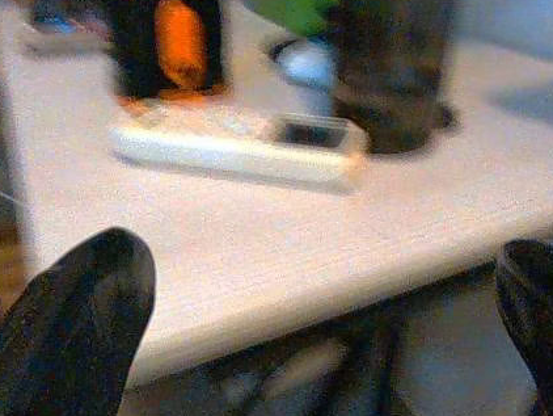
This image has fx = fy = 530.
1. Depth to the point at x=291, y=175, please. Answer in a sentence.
Its depth is about 360 mm.
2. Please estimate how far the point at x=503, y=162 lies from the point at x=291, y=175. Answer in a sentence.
The distance is about 163 mm.
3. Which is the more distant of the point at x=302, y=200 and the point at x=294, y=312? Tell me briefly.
Probably the point at x=302, y=200.
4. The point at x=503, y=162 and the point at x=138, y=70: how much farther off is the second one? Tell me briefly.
About 70 mm further away.
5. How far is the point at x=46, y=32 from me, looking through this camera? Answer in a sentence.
I'd say 678 mm.
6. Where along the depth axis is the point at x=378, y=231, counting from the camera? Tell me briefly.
Estimated at 318 mm.
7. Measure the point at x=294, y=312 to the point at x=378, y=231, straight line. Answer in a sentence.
That's roughly 80 mm.
